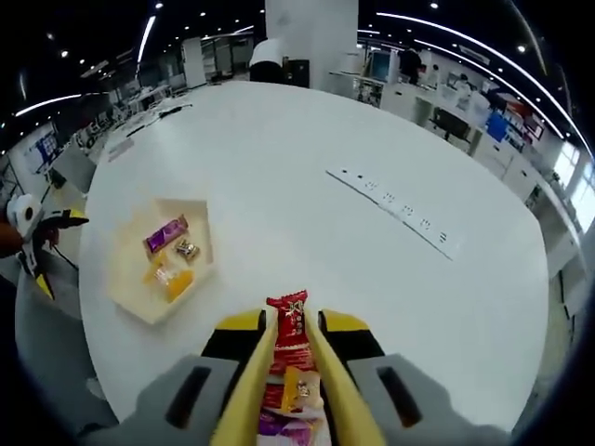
Question: Is the surface at (412, 132) located more distant from the camera compared to the surface at (245, 256)?
Answer: Yes.

Question: Which one is less deep in the scene, the surface at (244, 176) or the surface at (286, 355)? Reply in plain English.
Answer: Going with the surface at (286, 355).

Question: Find the depth of the surface at (215, 182). In m, please. Reply in plain English.
Answer: Around 0.365 metres.

Question: Of the surface at (408, 176) and the surface at (304, 117), which lies nearer to the camera? Reply in plain English.
Answer: The surface at (408, 176).

Question: Give an estimate of the distance between the surface at (408, 176) and the surface at (245, 256). In m, please. Reply in plain English.
Answer: I'd say 0.383 metres.

Question: How far does the surface at (286, 355) sit from the surface at (215, 182)? In m, please. Reply in plain English.
Answer: Roughly 0.331 metres.

Question: Can you measure the surface at (412, 132) to the surface at (244, 176)? In m, please. Reply in plain English.
Answer: Looks like 0.619 metres.

